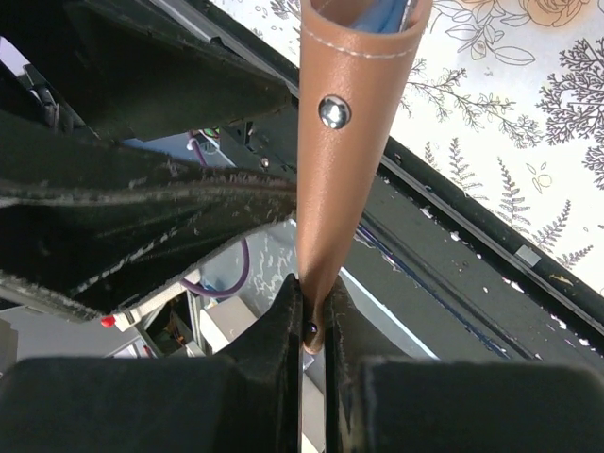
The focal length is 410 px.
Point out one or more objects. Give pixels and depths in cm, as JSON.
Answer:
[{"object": "card holder", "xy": [343, 160], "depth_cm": 8.7}]

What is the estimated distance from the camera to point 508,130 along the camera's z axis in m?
0.22

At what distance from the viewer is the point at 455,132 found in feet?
0.80

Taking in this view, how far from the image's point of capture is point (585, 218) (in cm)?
21.0

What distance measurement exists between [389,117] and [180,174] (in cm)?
5.6

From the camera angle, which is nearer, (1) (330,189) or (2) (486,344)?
(1) (330,189)

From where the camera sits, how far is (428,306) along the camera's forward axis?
1.073 ft

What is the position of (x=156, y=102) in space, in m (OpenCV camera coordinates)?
(-0.051, -0.044, 0.145)

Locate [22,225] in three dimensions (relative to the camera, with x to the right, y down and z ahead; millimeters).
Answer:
(-70, 0, 104)

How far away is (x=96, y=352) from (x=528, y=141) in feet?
7.50

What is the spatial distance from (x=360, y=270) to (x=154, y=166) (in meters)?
0.29

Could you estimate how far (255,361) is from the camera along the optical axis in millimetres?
73

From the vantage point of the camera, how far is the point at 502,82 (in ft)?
0.69

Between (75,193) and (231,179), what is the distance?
0.04m

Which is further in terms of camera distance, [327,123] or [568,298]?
[568,298]

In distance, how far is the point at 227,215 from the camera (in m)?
0.13

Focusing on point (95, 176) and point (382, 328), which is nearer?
point (95, 176)

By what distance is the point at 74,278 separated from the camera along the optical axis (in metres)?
0.12
